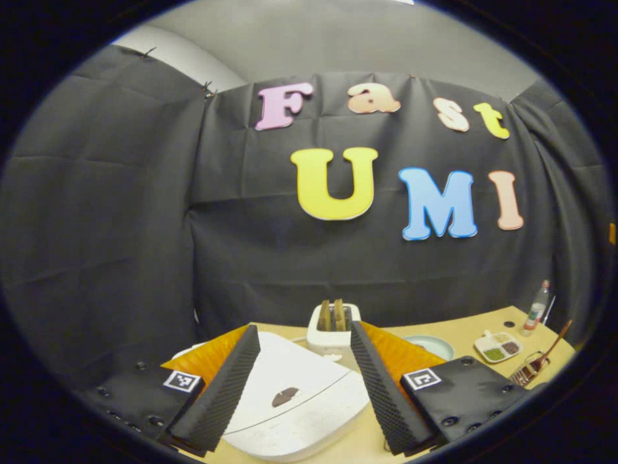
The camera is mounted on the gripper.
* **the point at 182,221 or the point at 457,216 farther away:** the point at 182,221
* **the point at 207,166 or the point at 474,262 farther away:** the point at 207,166
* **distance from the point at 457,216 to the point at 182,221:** 121.3 centimeters
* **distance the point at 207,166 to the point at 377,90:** 95.9 centimeters
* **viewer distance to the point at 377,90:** 76.3 centimeters
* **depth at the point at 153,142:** 67.3 centimeters
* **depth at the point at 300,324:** 81.9 centimeters
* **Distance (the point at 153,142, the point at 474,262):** 149.4 centimeters
